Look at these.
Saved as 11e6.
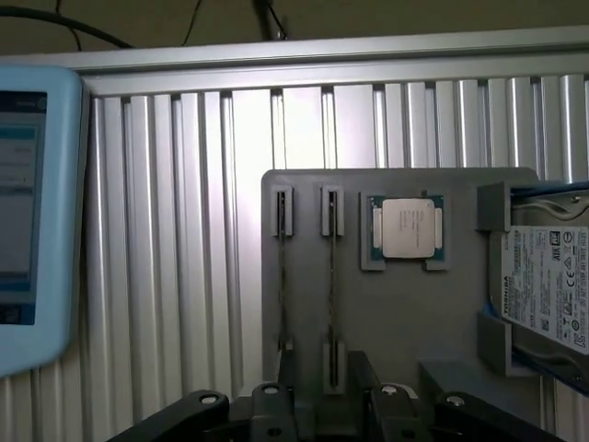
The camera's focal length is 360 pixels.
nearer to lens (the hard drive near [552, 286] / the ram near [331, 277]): the hard drive
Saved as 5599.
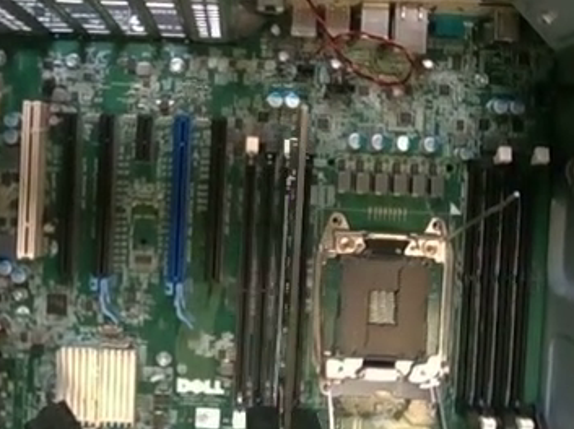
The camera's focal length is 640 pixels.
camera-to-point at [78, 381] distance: 347 mm
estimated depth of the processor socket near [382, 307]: 368 mm
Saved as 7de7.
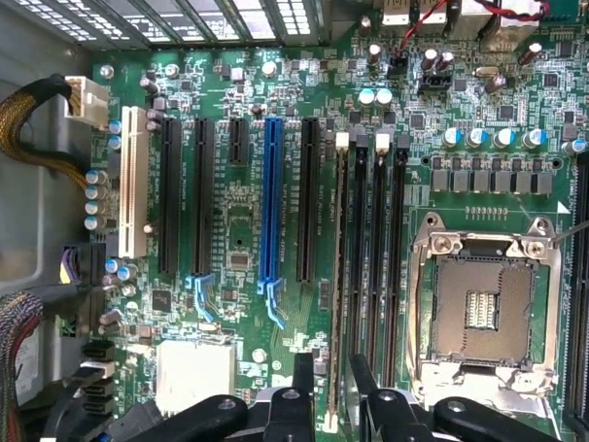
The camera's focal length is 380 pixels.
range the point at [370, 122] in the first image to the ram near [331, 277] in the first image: 122 mm
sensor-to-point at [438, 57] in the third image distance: 202 mm
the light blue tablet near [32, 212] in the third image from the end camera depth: 253 mm
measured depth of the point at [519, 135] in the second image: 369 mm
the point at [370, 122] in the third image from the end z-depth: 280 mm
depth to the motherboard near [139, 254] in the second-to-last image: 356 mm
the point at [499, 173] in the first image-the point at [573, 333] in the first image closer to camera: the point at [573, 333] in the first image
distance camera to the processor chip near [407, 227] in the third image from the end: 258 mm
